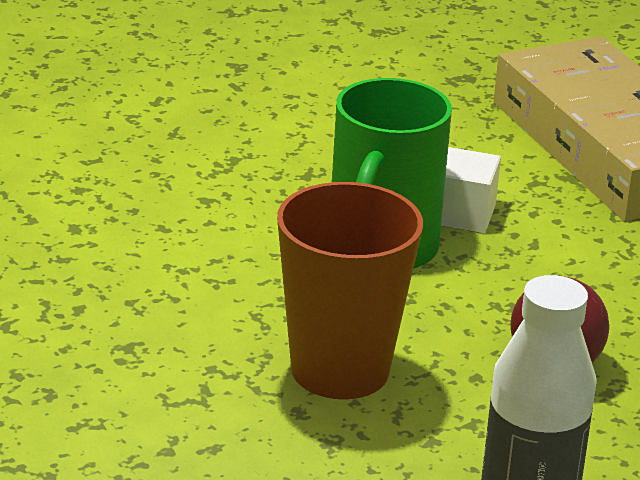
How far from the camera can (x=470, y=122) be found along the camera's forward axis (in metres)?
1.445

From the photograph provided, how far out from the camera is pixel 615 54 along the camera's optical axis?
145.8 cm

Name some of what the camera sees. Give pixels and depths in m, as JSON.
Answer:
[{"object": "mug", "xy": [396, 151], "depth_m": 1.228}, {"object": "box", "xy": [580, 113], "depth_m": 1.379}]

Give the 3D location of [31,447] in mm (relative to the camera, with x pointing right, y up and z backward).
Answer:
(-156, -112, -1107)

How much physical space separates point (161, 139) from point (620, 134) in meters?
0.311

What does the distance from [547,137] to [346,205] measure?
0.287 meters

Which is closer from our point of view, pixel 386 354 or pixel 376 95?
pixel 386 354

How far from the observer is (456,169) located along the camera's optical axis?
1.310 m

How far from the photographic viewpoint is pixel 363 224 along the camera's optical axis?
46.01 inches

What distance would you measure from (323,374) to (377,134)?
16.1 cm

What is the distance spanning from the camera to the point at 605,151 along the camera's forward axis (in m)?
1.343

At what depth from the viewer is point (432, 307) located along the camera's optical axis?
124.2cm

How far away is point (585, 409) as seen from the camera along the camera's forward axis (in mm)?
987

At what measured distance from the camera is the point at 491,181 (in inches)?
51.21

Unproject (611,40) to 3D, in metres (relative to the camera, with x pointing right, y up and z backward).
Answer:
(0.223, 0.153, -1.568)

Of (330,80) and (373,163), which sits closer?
(373,163)

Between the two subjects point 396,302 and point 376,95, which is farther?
point 376,95

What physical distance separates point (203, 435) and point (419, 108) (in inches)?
10.96
